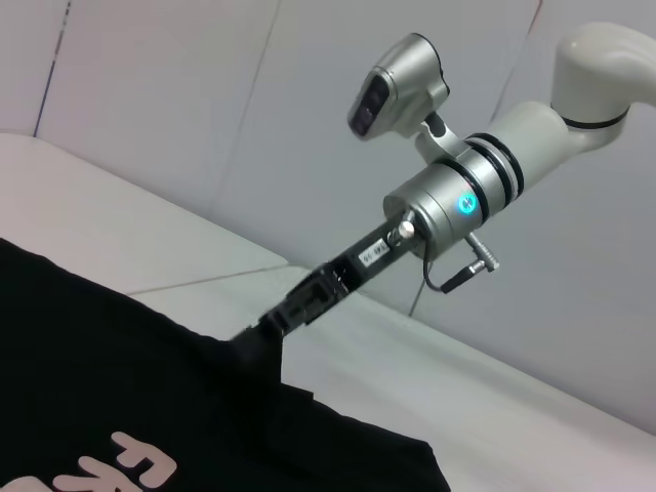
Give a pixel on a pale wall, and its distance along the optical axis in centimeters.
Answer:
(205,101), 95.1 centimeters

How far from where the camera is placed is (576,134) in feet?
1.620

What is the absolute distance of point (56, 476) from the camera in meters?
0.334

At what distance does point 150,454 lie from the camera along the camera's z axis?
1.246 feet

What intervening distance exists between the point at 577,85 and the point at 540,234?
13.65 inches

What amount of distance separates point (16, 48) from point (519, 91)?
0.754 metres

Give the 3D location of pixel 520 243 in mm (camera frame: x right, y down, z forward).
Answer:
(255, -8, 804)

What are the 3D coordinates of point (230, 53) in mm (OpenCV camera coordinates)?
(-134, -289, 926)

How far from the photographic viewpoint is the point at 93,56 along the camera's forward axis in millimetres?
1014

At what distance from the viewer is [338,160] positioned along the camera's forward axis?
88.3 centimetres

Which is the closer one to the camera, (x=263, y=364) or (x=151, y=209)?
(x=263, y=364)

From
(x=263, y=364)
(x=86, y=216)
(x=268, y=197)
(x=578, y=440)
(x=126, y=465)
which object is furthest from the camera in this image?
(x=268, y=197)

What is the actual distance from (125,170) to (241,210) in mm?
219

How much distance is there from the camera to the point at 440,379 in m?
0.683

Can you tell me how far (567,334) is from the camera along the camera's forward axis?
79.5 centimetres

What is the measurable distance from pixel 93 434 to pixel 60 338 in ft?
0.389

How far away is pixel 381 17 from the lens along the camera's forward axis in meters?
0.837

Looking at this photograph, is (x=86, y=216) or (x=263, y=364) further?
(x=86, y=216)
